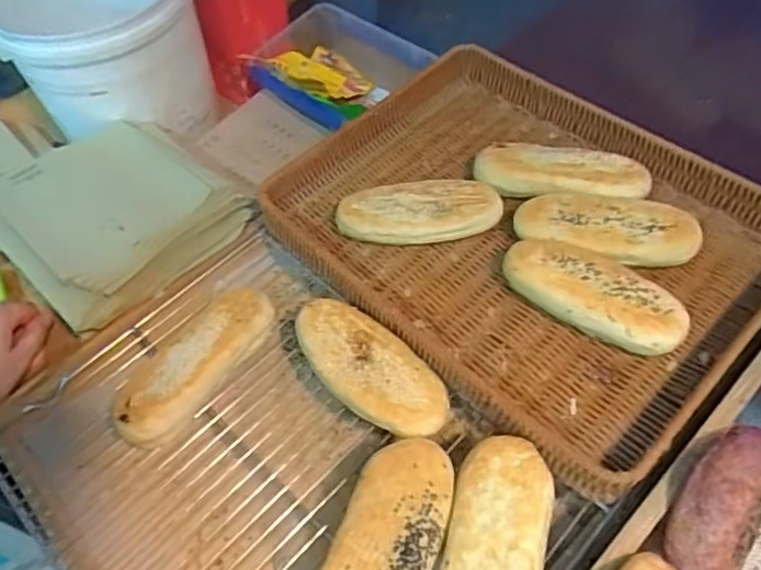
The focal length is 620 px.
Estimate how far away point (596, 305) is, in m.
0.49
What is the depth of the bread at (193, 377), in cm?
51.1
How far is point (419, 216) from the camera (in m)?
0.56
